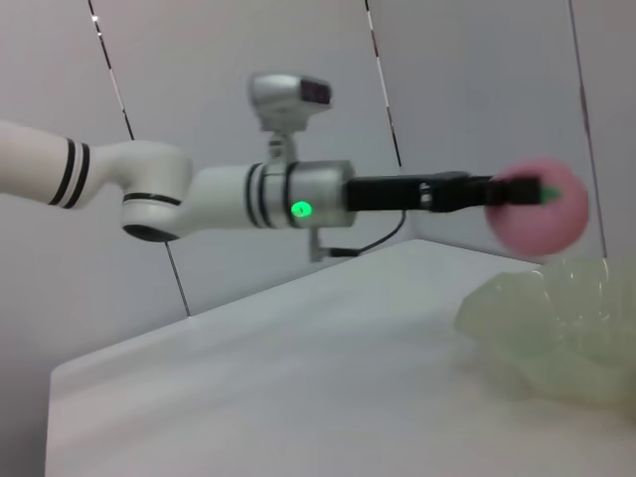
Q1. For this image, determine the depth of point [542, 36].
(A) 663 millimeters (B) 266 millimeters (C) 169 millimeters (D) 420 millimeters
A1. A

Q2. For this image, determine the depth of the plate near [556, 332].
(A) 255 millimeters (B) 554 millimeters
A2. B

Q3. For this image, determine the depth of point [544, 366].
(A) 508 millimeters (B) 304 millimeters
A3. A

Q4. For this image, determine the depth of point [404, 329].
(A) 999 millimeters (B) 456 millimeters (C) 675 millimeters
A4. C

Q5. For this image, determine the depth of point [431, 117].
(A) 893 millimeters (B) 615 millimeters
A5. A

